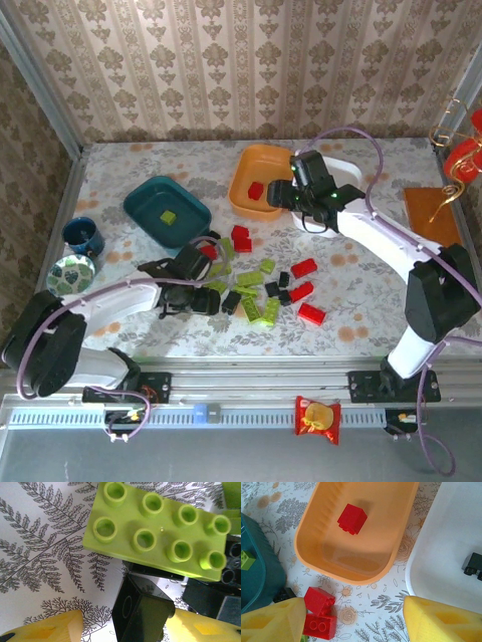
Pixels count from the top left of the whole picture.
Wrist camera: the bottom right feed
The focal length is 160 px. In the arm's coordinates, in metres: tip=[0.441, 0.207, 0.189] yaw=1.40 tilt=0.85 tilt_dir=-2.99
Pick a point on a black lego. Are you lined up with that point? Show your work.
Black lego: pixel (474, 565)
Where the gripper would land if it went straight down: (391, 603)
Offset right in the picture ~ 0.110 m
Offset up in the picture ~ 0.041 m
Picture right, in the arm's axes = (cos(yaw), sin(yaw)) = (cos(1.40), sin(1.40)) = (0.170, 0.985)
Picture up, in the arm's axes = (-sin(yaw), cos(yaw)) = (-0.985, 0.170)
Move = offset right * picture right + offset up * picture up = 0.110 * (0.170, 0.985) + 0.041 * (-0.985, 0.170) = (-0.022, 0.115) m
Goal = tip + move = (0.441, 0.207) + (-0.022, 0.115) = (0.419, 0.322) m
Length of the move = sqrt((-0.022)**2 + 0.115**2) = 0.117 m
Lined up (within 0.02 m)? 0.117 >= 0.02, so no
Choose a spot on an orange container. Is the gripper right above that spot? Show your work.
Orange container: pixel (308, 528)
Where the gripper would land if it went straight down: (391, 603)
Offset right in the picture ~ -0.121 m
Offset up in the picture ~ 0.123 m
Picture right, in the arm's axes = (cos(yaw), sin(yaw)) = (cos(1.40), sin(1.40)) = (0.170, 0.985)
Picture up, in the arm's axes = (-sin(yaw), cos(yaw)) = (-0.985, 0.170)
Move = offset right * picture right + offset up * picture up = -0.121 * (0.170, 0.985) + 0.123 * (-0.985, 0.170) = (-0.142, -0.098) m
Goal = tip + move = (0.441, 0.207) + (-0.142, -0.098) = (0.299, 0.109) m
Length of the move = sqrt((-0.142)**2 + (-0.098)**2) = 0.173 m
Lined up (within 0.02 m)? 0.173 >= 0.02, so no
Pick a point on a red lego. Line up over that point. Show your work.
Red lego: pixel (352, 518)
Where the gripper would land if it went straight down: (391, 603)
Offset right in the picture ~ -0.045 m
Offset up in the picture ~ 0.134 m
Picture right, in the arm's axes = (cos(yaw), sin(yaw)) = (cos(1.40), sin(1.40)) = (0.170, 0.985)
Picture up, in the arm's axes = (-sin(yaw), cos(yaw)) = (-0.985, 0.170)
Move = offset right * picture right + offset up * picture up = -0.045 * (0.170, 0.985) + 0.134 * (-0.985, 0.170) = (-0.140, -0.022) m
Goal = tip + move = (0.441, 0.207) + (-0.140, -0.022) = (0.301, 0.185) m
Length of the move = sqrt((-0.140)**2 + (-0.022)**2) = 0.142 m
Lined up already (within 0.02 m)? 0.142 >= 0.02, so no
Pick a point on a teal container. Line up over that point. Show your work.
Teal container: pixel (265, 569)
Where the gripper would land if it went straight down: (391, 603)
Offset right in the picture ~ -0.188 m
Offset up in the picture ~ 0.055 m
Picture right, in the arm's axes = (cos(yaw), sin(yaw)) = (cos(1.40), sin(1.40)) = (0.170, 0.985)
Picture up, in the arm's axes = (-sin(yaw), cos(yaw)) = (-0.985, 0.170)
Move = offset right * picture right + offset up * picture up = -0.188 * (0.170, 0.985) + 0.055 * (-0.985, 0.170) = (-0.086, -0.176) m
Goal = tip + move = (0.441, 0.207) + (-0.086, -0.176) = (0.355, 0.031) m
Length of the move = sqrt((-0.086)**2 + (-0.176)**2) = 0.196 m
Lined up already (within 0.02 m)? 0.196 >= 0.02, so no
